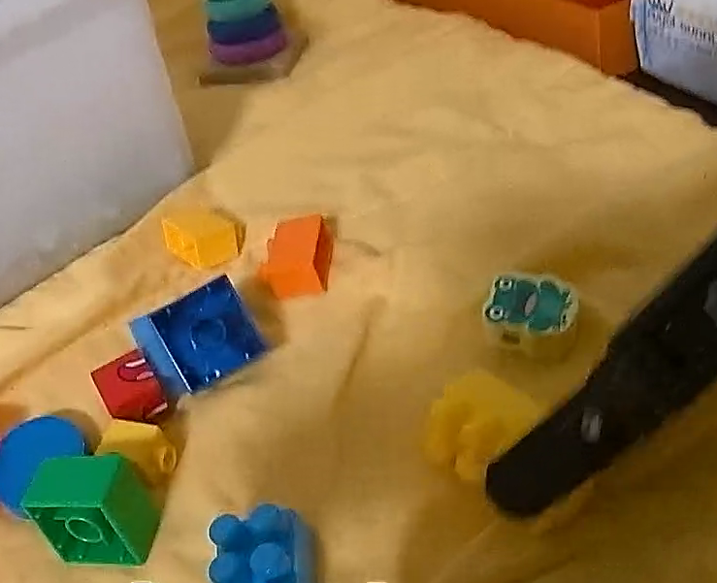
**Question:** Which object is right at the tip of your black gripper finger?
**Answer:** A yellow toy block

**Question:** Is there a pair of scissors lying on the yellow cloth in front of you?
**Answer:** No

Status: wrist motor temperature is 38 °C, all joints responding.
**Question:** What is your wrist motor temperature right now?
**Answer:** 38 °C

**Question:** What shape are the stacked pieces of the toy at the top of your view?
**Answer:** Round, like rings

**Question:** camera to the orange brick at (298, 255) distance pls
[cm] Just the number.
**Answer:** 26.1

